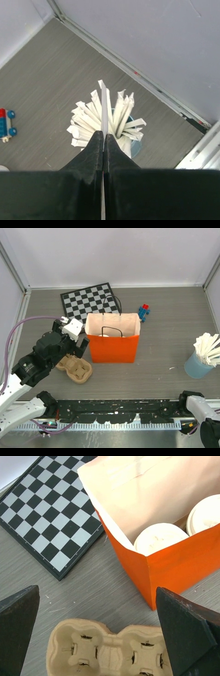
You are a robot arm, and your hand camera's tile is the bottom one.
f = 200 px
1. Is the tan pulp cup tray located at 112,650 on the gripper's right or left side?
Right, I think.
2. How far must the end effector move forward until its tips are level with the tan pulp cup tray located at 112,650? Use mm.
I'd say 14 mm.
